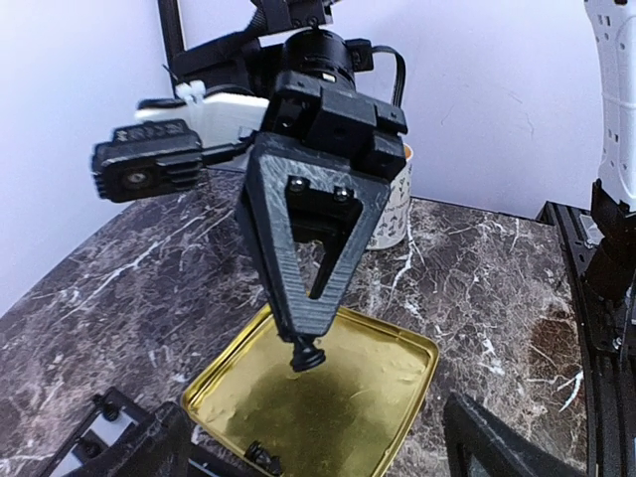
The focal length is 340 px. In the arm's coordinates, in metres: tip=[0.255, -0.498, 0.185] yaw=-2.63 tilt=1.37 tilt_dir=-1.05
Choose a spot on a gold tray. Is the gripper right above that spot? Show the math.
Gold tray: at (339, 417)
Where the gripper would land: below the picture
Gap right in the picture ≈ 0.009 m
Gap up in the picture ≈ 0.077 m
Picture right, in the arm's axes = (cos(yaw), sin(yaw)) = (cos(-2.63), sin(-2.63)) = (-0.872, -0.490)
Picture up, in the arm's axes = (-sin(yaw), cos(yaw)) = (0.490, -0.872)
Move = gap right * picture right + gap up * picture up = 0.009 * (-0.872, -0.490) + 0.077 * (0.490, -0.872) = (0.030, -0.072) m
Goal = tip + move = (0.255, -0.498) + (0.030, -0.072) = (0.285, -0.570) m
Distance to move = sqrt(0.030^2 + (-0.072)^2) = 0.078 m
Lined up (within 0.02 m)? 0.078 >= 0.02, so no
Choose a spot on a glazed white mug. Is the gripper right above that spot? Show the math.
Glazed white mug: at (390, 233)
Where the gripper would land: below the picture
Gap right in the picture ≈ 0.083 m
Gap up in the picture ≈ 0.289 m
Picture right, in the arm's axes = (cos(yaw), sin(yaw)) = (cos(-2.63), sin(-2.63)) = (-0.872, -0.490)
Picture up, in the arm's axes = (-sin(yaw), cos(yaw)) = (0.490, -0.872)
Move = gap right * picture right + gap up * picture up = 0.083 * (-0.872, -0.490) + 0.289 * (0.490, -0.872) = (0.069, -0.293) m
Goal = tip + move = (0.255, -0.498) + (0.069, -0.293) = (0.324, -0.791) m
Distance to move = sqrt(0.069^2 + (-0.293)^2) = 0.301 m
Lined up (within 0.02 m)? 0.301 >= 0.02, so no
